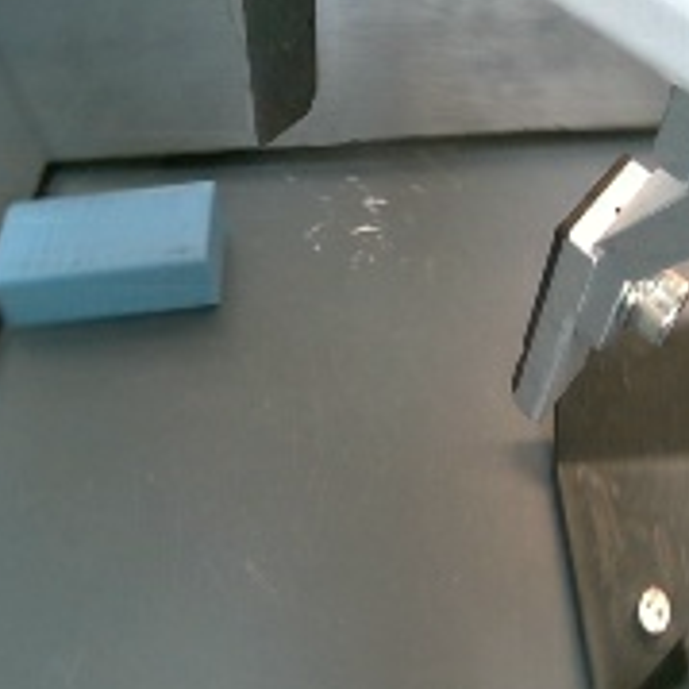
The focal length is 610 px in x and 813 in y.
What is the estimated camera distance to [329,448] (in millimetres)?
247

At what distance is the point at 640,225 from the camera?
9.9 cm

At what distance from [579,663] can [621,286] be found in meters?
0.134

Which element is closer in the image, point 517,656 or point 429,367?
point 517,656

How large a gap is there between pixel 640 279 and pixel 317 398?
170 mm

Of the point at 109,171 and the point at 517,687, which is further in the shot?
the point at 109,171

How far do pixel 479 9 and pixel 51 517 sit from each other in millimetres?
270

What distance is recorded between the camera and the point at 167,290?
0.914 ft

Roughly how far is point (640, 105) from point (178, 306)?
248 mm

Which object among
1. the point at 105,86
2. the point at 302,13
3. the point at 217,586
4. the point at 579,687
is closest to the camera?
the point at 302,13

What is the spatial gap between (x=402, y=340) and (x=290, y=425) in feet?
0.190

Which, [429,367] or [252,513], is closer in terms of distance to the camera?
[252,513]

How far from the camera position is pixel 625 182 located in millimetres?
108

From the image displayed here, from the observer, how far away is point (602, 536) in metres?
0.214

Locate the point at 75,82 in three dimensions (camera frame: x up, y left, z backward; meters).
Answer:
(0.107, 0.146, -0.329)

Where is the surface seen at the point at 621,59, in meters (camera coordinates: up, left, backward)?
(0.111, -0.144, -0.309)

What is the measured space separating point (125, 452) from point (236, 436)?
0.047 metres

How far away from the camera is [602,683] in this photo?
192 mm

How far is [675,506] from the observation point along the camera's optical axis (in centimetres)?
21.7

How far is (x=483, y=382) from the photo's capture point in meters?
0.257

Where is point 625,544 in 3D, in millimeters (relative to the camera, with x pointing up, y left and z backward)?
(-54, -101, -212)

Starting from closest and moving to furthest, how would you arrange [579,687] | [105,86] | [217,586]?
1. [579,687]
2. [217,586]
3. [105,86]

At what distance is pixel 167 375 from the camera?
0.270 meters
